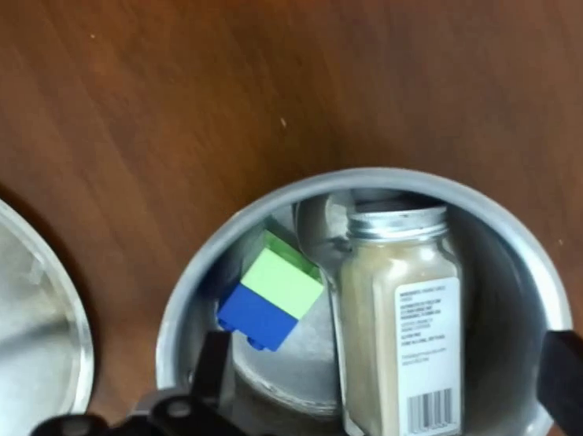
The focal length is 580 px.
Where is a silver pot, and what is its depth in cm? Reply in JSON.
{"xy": [519, 307], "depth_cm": 23.5}
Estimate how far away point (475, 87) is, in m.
0.260
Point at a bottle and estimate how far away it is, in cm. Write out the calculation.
Pixel: (400, 272)
Edges: (341, 326), (461, 326)
Size in pixels = 461 - 341 = 120 px
Actual size: about 5.2 cm
Depth = focal length * actual size / size in pixels = 580 * 5.2 / 120 = 25.1 cm
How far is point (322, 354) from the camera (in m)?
0.296
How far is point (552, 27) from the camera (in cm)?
25.3
